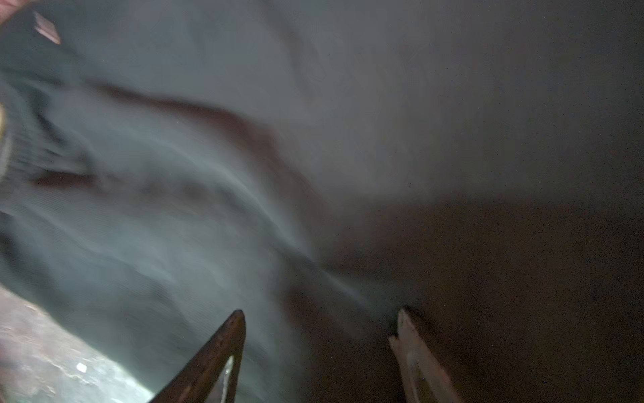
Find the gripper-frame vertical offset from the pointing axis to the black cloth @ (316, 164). Go 1.9 inches up.
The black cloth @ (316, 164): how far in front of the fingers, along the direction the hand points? The black cloth @ (316, 164) is 1.8 inches ahead.
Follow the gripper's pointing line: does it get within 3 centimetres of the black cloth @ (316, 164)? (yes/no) no
